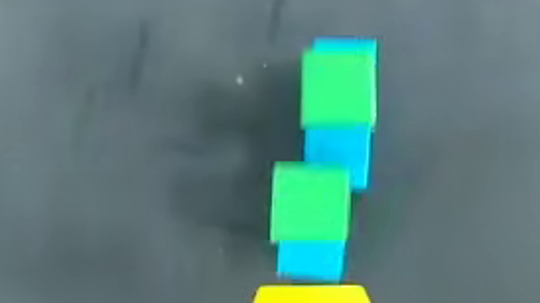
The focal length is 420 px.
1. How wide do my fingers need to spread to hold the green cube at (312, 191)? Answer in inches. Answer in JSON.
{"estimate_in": 1.2}
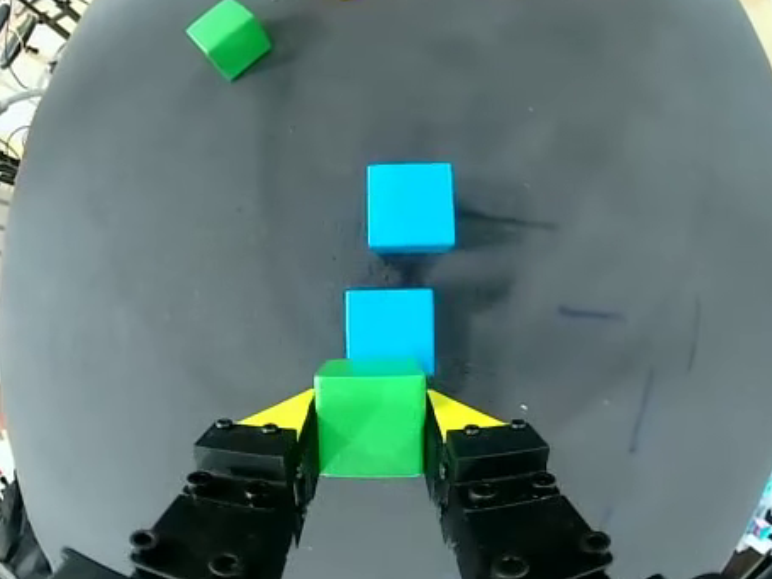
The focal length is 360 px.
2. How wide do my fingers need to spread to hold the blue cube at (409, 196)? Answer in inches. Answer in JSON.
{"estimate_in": 1.2}
